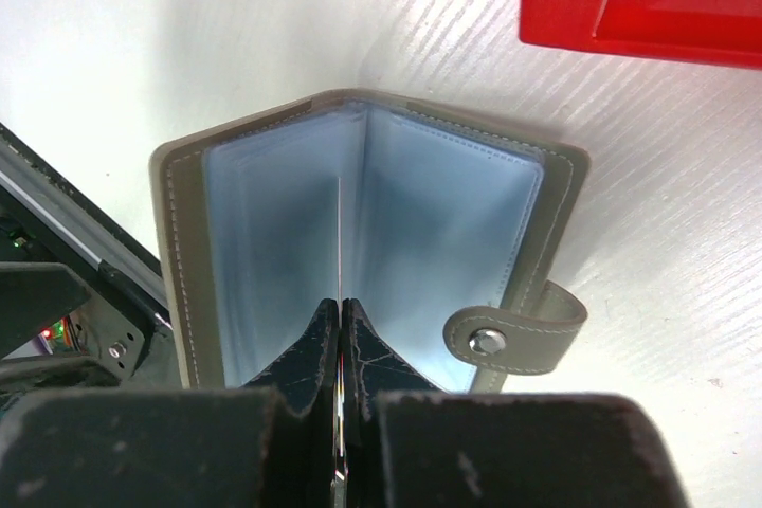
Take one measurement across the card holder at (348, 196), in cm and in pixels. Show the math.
True size ≈ 11.8 cm
Opposite edges: (159, 236), (557, 242)
Size in the image = √((557 − 159)² + (242 − 236)²) = 398 px
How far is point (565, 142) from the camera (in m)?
0.134
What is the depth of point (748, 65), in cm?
8.5
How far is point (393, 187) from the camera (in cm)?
16.5
